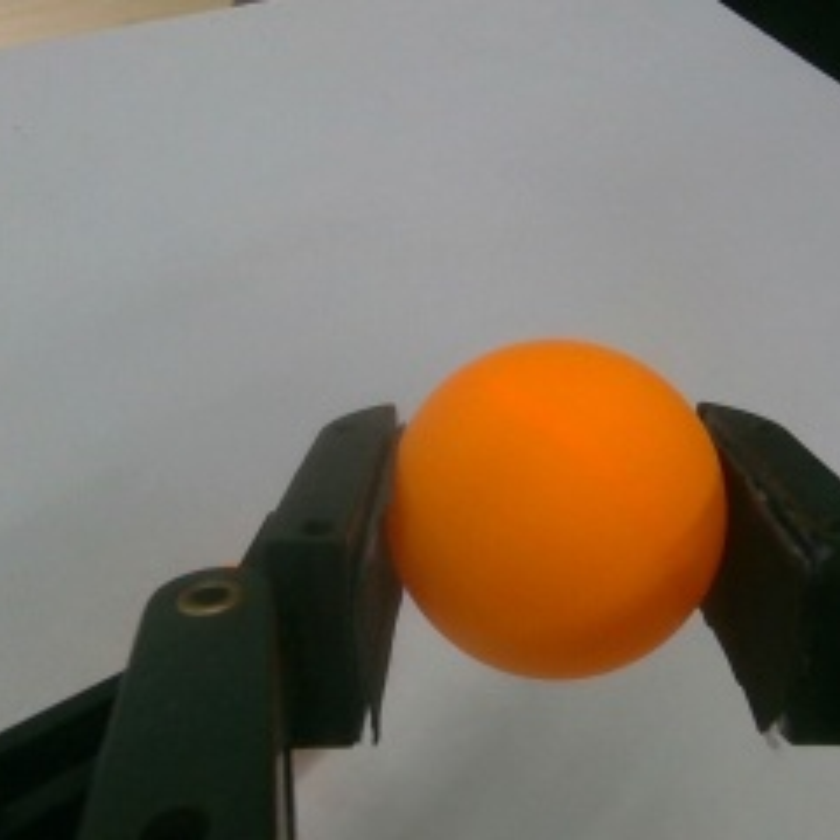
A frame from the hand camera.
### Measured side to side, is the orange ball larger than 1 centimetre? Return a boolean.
true

